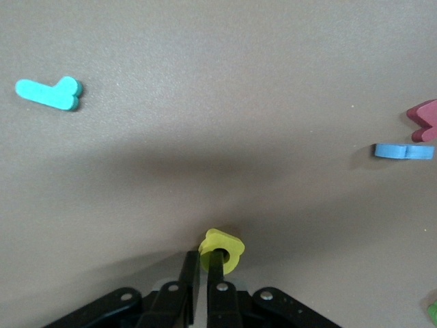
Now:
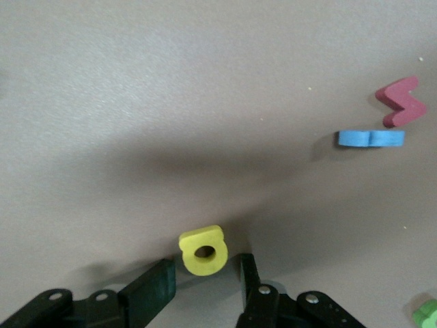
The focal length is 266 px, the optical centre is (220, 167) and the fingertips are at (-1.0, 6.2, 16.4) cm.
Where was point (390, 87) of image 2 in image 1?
[422, 107]
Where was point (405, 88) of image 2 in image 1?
[434, 108]
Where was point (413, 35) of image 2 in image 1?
out of view
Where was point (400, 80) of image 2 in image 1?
[430, 101]
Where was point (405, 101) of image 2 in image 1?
[433, 120]
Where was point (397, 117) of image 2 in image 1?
[426, 134]
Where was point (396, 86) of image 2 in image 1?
[427, 106]
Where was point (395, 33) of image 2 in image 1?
[426, 60]
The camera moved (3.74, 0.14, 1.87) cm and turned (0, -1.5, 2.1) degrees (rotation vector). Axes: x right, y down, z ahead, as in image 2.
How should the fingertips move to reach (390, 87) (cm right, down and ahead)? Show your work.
Same point in image 1: (422, 107)
Lens distortion: small
Corrected for the turn = (422, 107) rotated by (0, 1.5, -2.1) degrees = (431, 98)
Parallax in x = 431 − 390 = 41 px
Pixels from centre = 431 − 220 = 211 px
Depth = (focal length × move right − pixels from centre × move ahead) / parallax = (266 × 3.74 − 211 × 1.87) / 41 = (994.84 − 394.57) / 41 = 600.27 / 41 = 14.6 cm
Right of the camera ≈ 9.5 cm
Down from the camera ≈ -4.4 cm
From the fingertips = (right, down, depth) − fingertips = (9.5, -4.4, 14.6) − (-1.0, 6.2, 16.4) = (10.5, -10.6, -1.8) cm
Between the fingers? no
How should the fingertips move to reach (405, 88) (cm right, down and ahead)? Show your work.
Same point in image 1: (434, 108)
Lens distortion: small
Corrected for the turn = (434, 108) rotated by (0, 1.5, -2.1) degrees = (443, 99)
Parallax in x = 443 − 405 = 38 px
Pixels from centre = 443 − 220 = 223 px
Depth = (focal length × move right − pixels from centre × move ahead) / parallax = (266 × 3.74 − 223 × 1.87) / 38 = (994.84 − 417.01) / 38 = 577.83 / 38 = 15.2 cm
Right of the camera ≈ 10.7 cm
Down from the camera ≈ -4.6 cm
From the fingertips = (right, down, depth) − fingertips = (10.7, -4.6, 15.2) − (-1.0, 6.2, 16.4) = (11.7, -10.8, -1.2) cm
Between the fingers? no
